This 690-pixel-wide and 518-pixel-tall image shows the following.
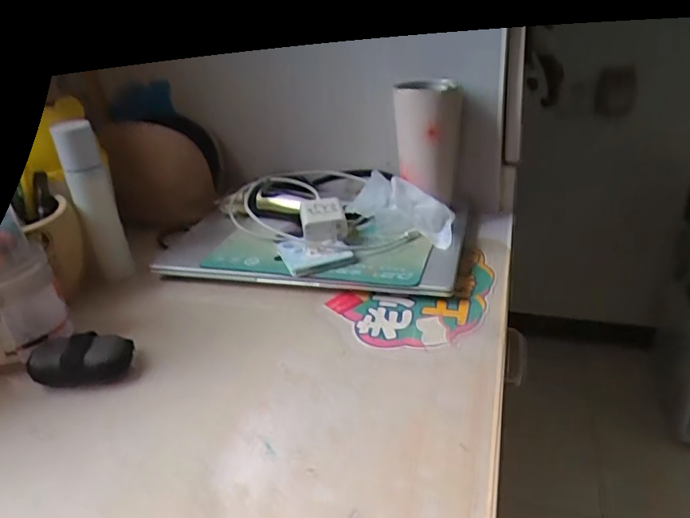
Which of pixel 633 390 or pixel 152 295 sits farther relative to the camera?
pixel 633 390

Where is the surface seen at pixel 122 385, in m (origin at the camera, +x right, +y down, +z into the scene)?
(-0.193, 0.109, 0.454)

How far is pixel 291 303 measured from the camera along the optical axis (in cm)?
54.2

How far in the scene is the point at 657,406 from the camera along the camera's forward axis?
1382 mm

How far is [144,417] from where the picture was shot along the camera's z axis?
1.395 ft

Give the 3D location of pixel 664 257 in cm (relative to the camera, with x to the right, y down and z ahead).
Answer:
(100.5, -0.6, 164.7)

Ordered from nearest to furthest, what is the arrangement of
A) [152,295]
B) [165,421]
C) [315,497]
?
[315,497] < [165,421] < [152,295]

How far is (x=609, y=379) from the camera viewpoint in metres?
1.427

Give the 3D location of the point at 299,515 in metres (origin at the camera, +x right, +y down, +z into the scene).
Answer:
(-0.029, 0.165, 0.339)

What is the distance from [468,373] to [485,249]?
0.221 meters

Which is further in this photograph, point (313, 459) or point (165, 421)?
point (165, 421)

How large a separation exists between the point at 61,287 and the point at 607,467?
1.342m

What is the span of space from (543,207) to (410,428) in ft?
3.276

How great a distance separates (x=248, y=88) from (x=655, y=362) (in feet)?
4.278

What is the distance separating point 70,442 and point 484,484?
30.9 cm

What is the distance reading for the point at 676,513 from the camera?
50.13 inches

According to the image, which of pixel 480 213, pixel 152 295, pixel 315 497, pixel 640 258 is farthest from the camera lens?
pixel 640 258

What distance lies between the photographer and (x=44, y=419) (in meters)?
0.426

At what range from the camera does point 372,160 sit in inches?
30.67

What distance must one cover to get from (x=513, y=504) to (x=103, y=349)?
120.7 centimetres

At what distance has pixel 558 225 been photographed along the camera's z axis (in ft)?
4.602

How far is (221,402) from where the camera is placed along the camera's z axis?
0.437 m
